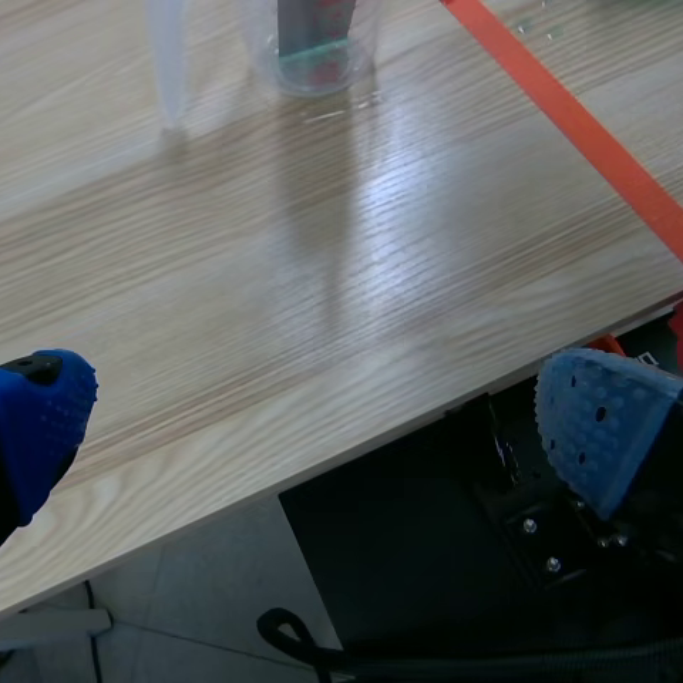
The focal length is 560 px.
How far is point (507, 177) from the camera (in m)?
0.289
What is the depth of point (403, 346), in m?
0.260
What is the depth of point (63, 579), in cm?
23.9
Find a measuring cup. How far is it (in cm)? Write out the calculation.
Location: (310, 46)
Opposite edges: (249, 48), (374, 48)
Size in the image = 374 − 249 = 125 px
True size ≈ 6.9 cm
Distance from the camera = focal length × true size / size in the image = 560 × 6.9 / 125 = 30.9 cm
